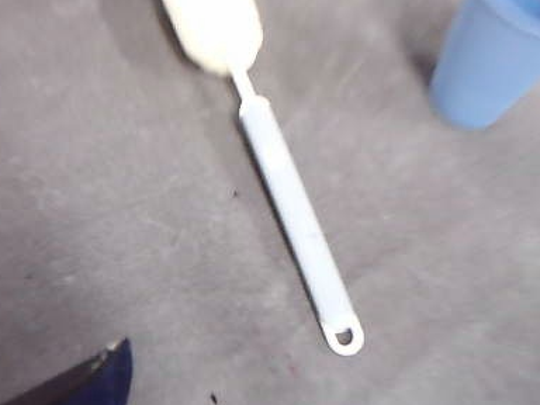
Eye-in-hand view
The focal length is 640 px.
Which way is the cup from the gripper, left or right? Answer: Right.
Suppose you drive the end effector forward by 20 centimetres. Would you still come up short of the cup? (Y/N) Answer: Y.
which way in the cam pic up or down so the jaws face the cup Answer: Up.
